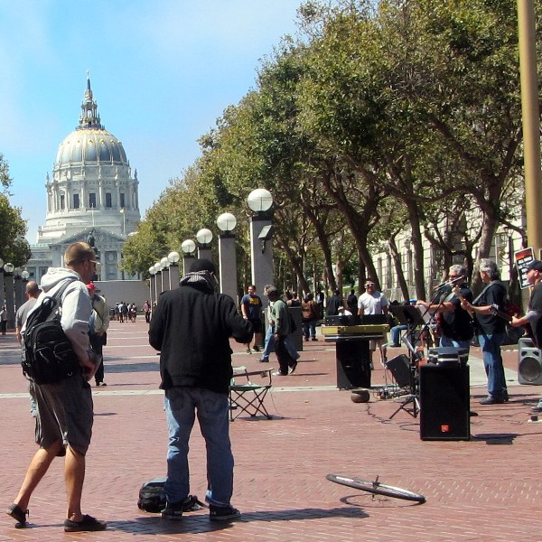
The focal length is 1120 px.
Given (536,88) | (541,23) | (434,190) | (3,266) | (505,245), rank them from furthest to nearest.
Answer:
1. (3,266)
2. (505,245)
3. (434,190)
4. (541,23)
5. (536,88)

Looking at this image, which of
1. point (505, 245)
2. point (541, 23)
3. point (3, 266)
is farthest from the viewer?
point (3, 266)

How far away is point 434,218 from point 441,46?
15686 mm

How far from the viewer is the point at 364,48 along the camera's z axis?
24.2 meters

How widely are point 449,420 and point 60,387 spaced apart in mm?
4546

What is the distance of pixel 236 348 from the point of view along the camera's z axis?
2942 cm

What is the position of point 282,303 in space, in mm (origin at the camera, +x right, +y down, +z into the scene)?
(195, 569, 19359)

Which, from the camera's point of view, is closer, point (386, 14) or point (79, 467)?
point (79, 467)

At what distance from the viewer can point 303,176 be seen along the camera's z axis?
36.1 meters

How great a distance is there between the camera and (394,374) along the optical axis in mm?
13453

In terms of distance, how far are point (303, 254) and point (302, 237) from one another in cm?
73

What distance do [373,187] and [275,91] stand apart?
167 inches

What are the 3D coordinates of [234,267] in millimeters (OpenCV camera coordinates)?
(-963, -83, 29500)

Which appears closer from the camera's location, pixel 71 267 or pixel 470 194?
pixel 71 267

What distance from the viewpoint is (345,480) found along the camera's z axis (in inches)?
303

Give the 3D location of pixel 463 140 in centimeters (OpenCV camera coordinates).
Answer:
(474, -321, 2758)

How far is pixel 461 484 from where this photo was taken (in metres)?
8.23

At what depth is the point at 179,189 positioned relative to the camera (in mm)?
76688

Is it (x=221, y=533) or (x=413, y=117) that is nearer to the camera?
(x=221, y=533)

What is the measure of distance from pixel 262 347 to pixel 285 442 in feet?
56.7

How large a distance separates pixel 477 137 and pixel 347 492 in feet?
68.5

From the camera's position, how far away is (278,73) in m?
34.2

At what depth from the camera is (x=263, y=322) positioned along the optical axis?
86.5 ft
